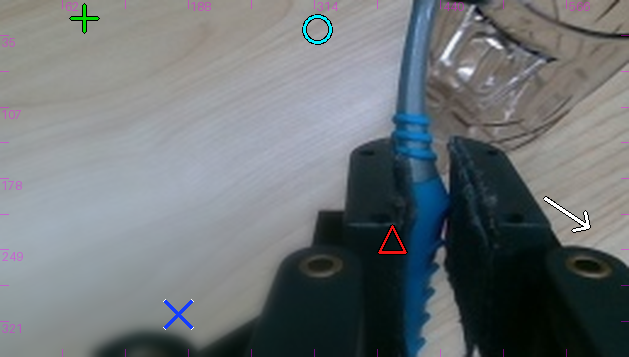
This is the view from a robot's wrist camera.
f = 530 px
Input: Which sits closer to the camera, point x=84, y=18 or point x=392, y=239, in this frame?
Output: point x=392, y=239
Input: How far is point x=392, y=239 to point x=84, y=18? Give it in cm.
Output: 22 centimetres
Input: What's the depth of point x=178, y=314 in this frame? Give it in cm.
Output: 21 centimetres
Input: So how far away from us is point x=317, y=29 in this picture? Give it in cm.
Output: 25 centimetres
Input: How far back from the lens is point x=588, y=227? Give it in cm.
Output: 23 centimetres
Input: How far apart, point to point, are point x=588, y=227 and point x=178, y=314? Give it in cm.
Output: 18 centimetres
